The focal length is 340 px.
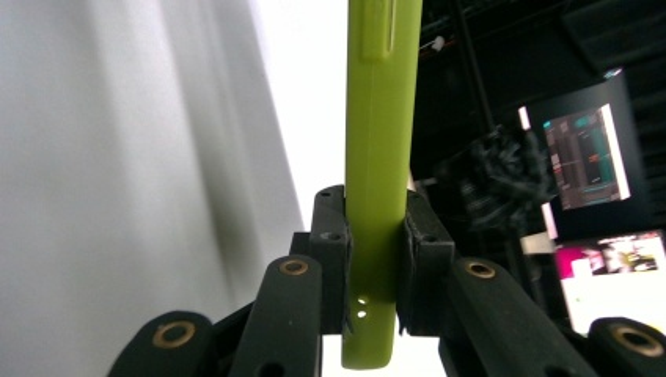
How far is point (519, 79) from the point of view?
3.914 ft

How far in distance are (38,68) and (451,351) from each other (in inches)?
5.33

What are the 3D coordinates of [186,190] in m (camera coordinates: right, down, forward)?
(-0.059, 0.001, 0.138)

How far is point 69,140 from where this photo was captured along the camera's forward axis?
0.344 feet

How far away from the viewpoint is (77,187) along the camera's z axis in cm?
10.4

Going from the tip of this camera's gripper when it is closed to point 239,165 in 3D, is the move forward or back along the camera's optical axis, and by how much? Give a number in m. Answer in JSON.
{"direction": "forward", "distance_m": 0.056}

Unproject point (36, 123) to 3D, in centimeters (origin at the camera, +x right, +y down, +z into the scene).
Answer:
(-8.6, -1.9, 9.8)

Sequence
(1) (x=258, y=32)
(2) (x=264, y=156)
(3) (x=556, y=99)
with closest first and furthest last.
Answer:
(2) (x=264, y=156), (1) (x=258, y=32), (3) (x=556, y=99)

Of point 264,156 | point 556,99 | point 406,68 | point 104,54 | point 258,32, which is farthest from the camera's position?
point 556,99

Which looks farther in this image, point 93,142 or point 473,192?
point 473,192

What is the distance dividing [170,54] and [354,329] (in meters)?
0.133

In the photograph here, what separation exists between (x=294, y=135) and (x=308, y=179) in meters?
0.029

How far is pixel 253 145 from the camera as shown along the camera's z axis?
181 mm

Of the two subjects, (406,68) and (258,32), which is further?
(258,32)

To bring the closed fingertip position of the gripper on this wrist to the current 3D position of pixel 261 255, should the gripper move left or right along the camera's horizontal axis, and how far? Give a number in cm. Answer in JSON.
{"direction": "left", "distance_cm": 4.4}

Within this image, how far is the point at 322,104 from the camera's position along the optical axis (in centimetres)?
26.3

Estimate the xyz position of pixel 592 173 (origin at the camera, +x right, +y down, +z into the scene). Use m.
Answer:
(0.972, -0.056, 1.266)

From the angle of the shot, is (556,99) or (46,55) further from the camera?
(556,99)

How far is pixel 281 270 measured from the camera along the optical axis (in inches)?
2.68

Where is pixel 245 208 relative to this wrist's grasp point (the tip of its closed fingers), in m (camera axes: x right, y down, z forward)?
(-0.051, 0.003, 0.054)

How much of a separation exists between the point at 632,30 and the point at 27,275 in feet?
6.317

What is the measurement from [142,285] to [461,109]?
4.649 ft

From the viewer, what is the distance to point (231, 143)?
16.7cm

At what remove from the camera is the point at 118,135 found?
0.388 ft

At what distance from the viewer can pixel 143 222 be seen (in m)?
0.120

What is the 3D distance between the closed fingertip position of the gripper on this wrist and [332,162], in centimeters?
14.6

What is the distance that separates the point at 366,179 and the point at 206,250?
9.0cm
